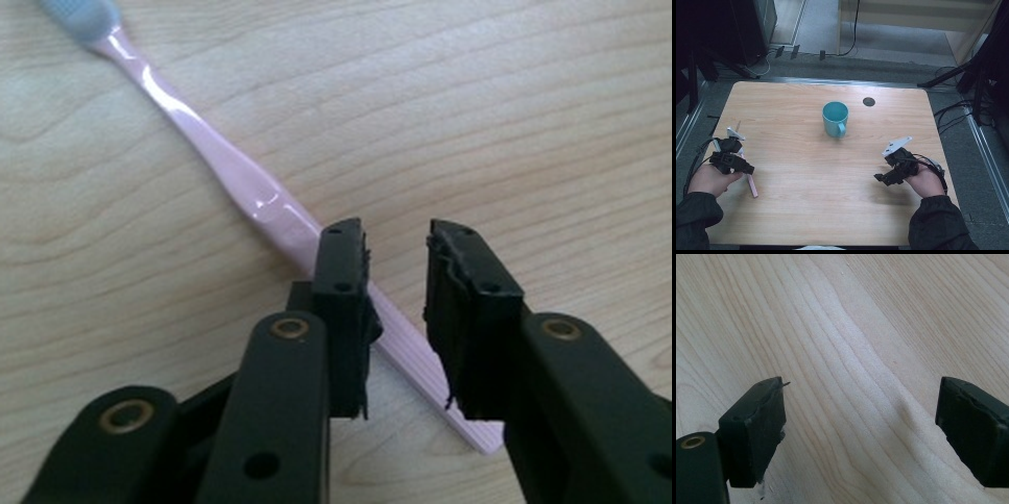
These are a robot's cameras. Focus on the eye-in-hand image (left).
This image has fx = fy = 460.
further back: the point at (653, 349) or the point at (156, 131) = point at (653, 349)
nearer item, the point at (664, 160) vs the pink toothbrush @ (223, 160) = pink toothbrush @ (223, 160)
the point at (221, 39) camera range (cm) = 11.8
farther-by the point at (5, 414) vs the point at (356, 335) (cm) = 4.0
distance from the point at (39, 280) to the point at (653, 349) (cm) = 19.4
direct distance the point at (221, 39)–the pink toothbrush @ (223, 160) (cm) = 3.1
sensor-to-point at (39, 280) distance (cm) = 11.6
